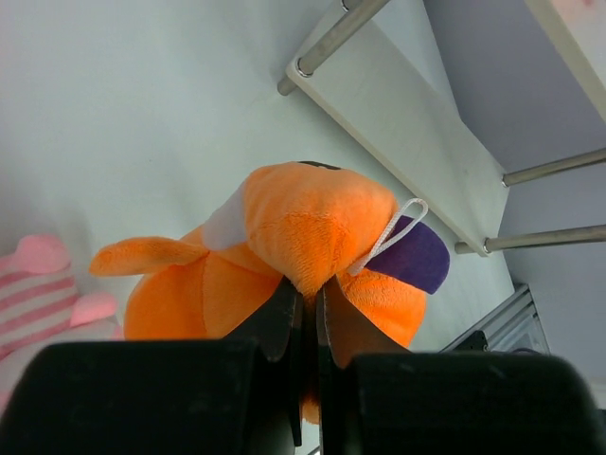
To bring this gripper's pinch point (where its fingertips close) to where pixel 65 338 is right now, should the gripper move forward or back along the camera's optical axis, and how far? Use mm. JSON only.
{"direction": "forward", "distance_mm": 179}

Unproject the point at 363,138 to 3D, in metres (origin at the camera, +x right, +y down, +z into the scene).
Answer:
(0.084, -0.136, 0.563)

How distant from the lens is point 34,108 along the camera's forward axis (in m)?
0.40

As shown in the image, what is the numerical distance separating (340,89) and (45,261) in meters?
0.43

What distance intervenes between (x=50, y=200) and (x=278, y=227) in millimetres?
378

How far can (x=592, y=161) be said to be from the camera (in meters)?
0.63

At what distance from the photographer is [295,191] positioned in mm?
139

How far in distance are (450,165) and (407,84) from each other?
16.1 cm

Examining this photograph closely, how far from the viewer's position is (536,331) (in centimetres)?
84.7

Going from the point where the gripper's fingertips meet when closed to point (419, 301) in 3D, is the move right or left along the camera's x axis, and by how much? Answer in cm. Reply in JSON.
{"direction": "right", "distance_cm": 4.7}

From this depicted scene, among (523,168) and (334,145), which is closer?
(334,145)

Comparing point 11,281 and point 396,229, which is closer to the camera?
point 396,229

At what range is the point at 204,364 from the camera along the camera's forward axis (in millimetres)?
33

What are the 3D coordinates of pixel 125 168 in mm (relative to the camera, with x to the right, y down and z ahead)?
(-217, -71, 437)

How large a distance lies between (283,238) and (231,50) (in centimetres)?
49.5

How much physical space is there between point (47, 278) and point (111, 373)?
371 mm

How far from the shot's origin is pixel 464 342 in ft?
2.31

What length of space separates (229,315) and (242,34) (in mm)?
519

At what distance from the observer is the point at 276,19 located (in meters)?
0.58

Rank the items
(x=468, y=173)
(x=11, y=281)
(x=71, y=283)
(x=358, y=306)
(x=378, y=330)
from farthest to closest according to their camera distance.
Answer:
(x=468, y=173)
(x=71, y=283)
(x=11, y=281)
(x=358, y=306)
(x=378, y=330)

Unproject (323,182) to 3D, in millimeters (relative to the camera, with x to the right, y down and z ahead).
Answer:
(6, -18, 144)

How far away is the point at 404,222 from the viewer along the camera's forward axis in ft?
0.49

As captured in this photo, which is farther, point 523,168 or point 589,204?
point 523,168

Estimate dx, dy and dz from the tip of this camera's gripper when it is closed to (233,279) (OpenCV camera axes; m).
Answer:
(-0.031, 0.002, 0.001)

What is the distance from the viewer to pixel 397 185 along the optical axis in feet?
2.21

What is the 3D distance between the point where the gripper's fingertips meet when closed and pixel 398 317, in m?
0.04

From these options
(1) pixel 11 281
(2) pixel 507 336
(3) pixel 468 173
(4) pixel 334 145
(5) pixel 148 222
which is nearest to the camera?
(1) pixel 11 281
